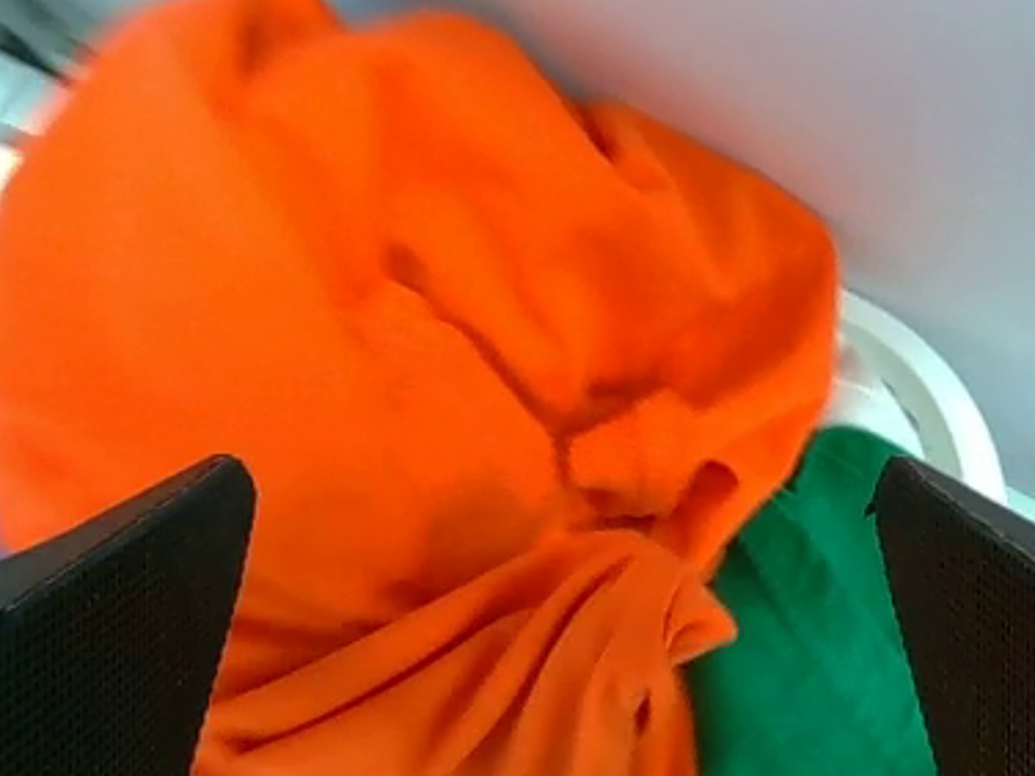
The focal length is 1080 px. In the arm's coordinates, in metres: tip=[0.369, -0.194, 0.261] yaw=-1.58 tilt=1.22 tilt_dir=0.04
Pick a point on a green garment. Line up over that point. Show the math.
Green garment: pixel (824, 758)
Spot straight below the gripper: (617, 558)
Error right in the image ≈ 0.045 m
Error up in the image ≈ -0.042 m
Image right, in the arm's axes = (cos(yaw), sin(yaw)) = (cos(-1.58), sin(-1.58)) = (-0.009, -1.000)
Image up, in the arm's axes = (-sin(yaw), cos(yaw)) = (1.000, -0.009)
Move = error right * image right + error up * image up = 0.045 * (-0.009, -1.000) + (-0.042) * (1.000, -0.009) = (-0.042, -0.045) m
Target = tip + move = (0.369, -0.194) + (-0.042, -0.045) = (0.327, -0.239) m
Distance to move = sqrt((-0.042)^2 + (-0.045)^2) = 0.062 m
Lined up already (within 0.02 m)? 0.062 >= 0.02, so no
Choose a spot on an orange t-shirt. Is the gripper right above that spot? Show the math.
Orange t-shirt: pixel (425, 372)
Spot straight below the gripper: (617, 558)
Error right in the image ≈ -0.044 m
Error up in the image ≈ 0.046 m
Image right, in the arm's axes = (cos(yaw), sin(yaw)) = (cos(-1.58), sin(-1.58)) = (-0.009, -1.000)
Image up, in the arm's axes = (-sin(yaw), cos(yaw)) = (1.000, -0.009)
Move = error right * image right + error up * image up = -0.044 * (-0.009, -1.000) + 0.046 * (1.000, -0.009) = (0.046, 0.044) m
Target = tip + move = (0.369, -0.194) + (0.046, 0.044) = (0.415, -0.150) m
Distance to move = sqrt(0.046^2 + 0.044^2) = 0.064 m
Lined up (within 0.02 m)? 0.064 >= 0.02, so no
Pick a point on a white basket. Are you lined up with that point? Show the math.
White basket: pixel (934, 386)
Spot straight below the gripper: (617, 558)
Error right in the image ≈ 0.088 m
Error up in the image ≈ 0.062 m
Image right, in the arm's axes = (cos(yaw), sin(yaw)) = (cos(-1.58), sin(-1.58)) = (-0.009, -1.000)
Image up, in the arm's axes = (-sin(yaw), cos(yaw)) = (1.000, -0.009)
Move = error right * image right + error up * image up = 0.088 * (-0.009, -1.000) + 0.062 * (1.000, -0.009) = (0.061, -0.089) m
Target = tip + move = (0.369, -0.194) + (0.061, -0.089) = (0.430, -0.283) m
Distance to move = sqrt(0.061^2 + (-0.089)^2) = 0.108 m
Lined up (within 0.02 m)? 0.108 >= 0.02, so no
